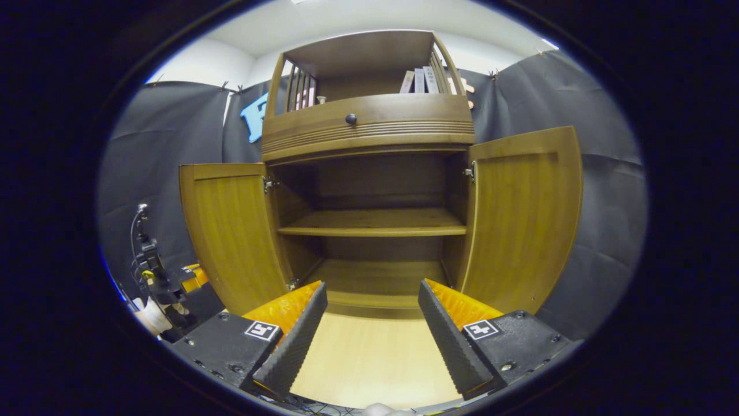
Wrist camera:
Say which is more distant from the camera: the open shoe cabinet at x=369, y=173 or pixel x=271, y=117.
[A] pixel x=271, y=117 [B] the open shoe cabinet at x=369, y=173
B
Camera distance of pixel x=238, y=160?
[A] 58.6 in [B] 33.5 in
B
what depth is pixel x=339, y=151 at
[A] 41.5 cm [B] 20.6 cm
A
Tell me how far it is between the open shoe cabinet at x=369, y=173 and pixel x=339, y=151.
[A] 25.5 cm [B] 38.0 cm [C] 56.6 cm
B
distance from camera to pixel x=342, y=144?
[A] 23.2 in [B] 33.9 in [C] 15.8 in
C
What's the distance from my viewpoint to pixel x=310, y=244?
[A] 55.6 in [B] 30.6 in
B
